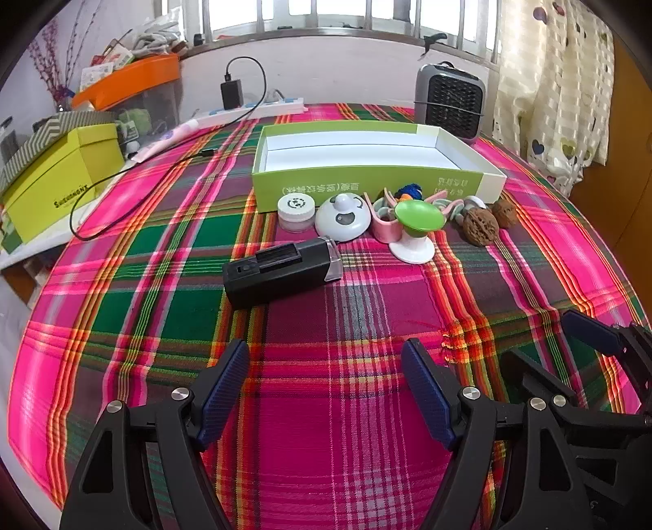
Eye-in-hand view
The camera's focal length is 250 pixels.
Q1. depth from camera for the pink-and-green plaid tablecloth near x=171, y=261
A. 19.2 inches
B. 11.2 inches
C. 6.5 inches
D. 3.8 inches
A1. C

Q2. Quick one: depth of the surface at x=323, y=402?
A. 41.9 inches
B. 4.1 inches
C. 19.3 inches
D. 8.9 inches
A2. B

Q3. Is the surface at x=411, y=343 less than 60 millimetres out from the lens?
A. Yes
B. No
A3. B

